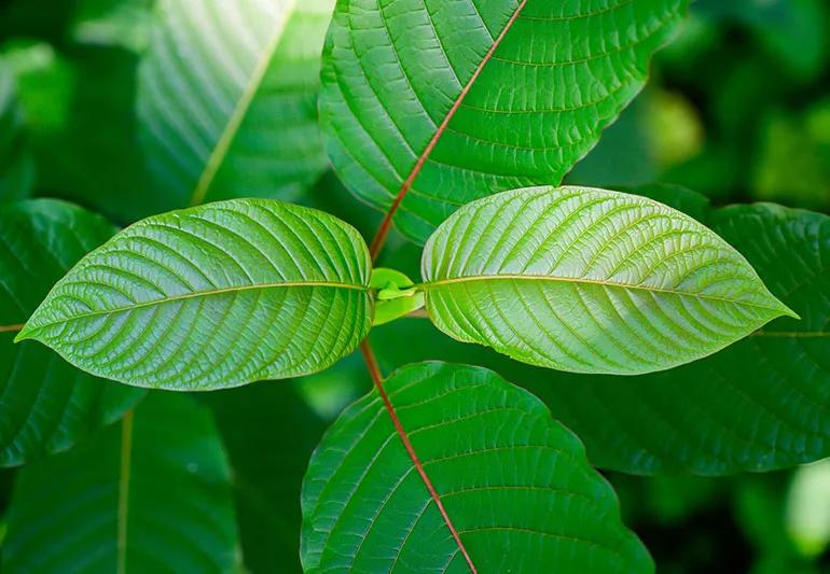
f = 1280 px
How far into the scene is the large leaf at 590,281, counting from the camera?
33.4 cm.
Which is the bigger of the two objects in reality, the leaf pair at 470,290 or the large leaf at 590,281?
The leaf pair.
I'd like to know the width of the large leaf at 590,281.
4.7 cm.
